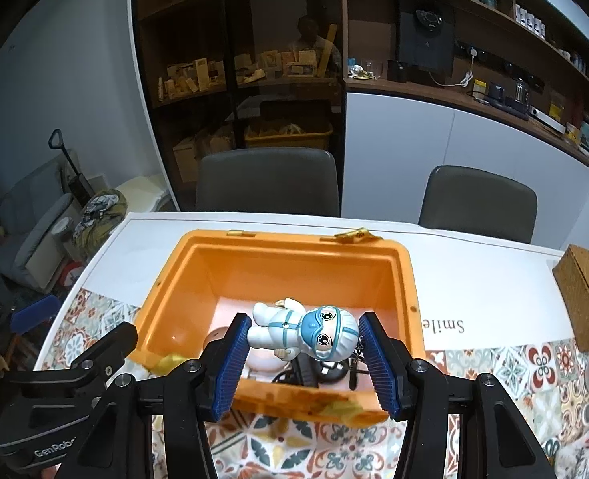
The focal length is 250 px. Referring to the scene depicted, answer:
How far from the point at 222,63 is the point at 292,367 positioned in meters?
1.093

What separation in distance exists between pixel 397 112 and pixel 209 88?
73.7 centimetres

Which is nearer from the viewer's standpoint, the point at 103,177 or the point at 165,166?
the point at 165,166

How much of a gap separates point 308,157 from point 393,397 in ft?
1.856

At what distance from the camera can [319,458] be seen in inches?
8.42

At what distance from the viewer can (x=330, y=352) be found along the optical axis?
96mm

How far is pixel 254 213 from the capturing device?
1.919 ft

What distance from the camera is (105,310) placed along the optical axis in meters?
0.396

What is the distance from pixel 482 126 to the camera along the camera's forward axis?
2.104ft

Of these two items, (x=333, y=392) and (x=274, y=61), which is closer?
(x=333, y=392)

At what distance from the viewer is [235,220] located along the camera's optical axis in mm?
573

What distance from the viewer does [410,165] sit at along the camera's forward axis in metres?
0.817

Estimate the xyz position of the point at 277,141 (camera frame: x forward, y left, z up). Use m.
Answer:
(0.972, 0.071, 0.406)

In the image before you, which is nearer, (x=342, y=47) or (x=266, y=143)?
(x=342, y=47)

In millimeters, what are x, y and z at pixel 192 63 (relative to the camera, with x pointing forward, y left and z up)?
(830, 464, 798)

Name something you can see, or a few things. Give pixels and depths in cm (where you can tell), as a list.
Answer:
- open orange bin (401,284): 24.3 cm
- woven box (585,296)

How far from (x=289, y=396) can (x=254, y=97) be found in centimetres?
143.4

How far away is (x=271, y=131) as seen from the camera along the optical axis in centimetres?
101.2
